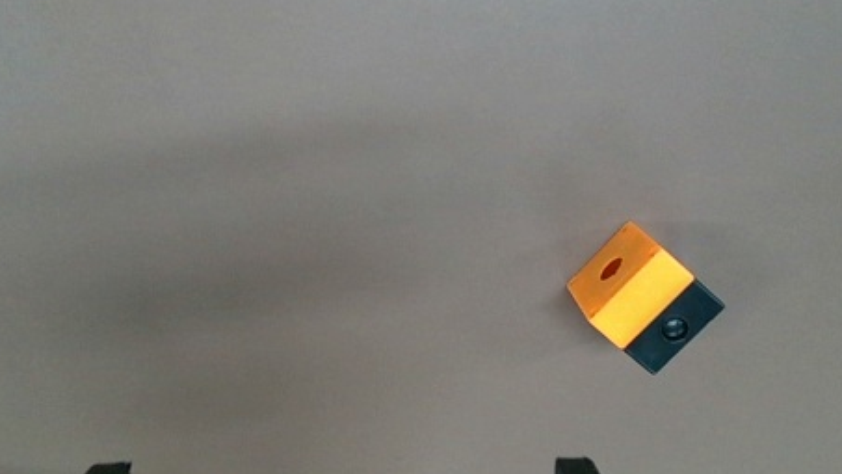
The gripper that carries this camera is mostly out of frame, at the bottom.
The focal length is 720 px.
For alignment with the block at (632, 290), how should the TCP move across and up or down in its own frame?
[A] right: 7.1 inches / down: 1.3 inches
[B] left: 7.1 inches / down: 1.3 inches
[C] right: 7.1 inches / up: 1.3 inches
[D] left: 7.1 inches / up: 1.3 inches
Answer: A
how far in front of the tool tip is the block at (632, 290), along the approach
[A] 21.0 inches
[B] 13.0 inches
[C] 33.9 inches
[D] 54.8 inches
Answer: B
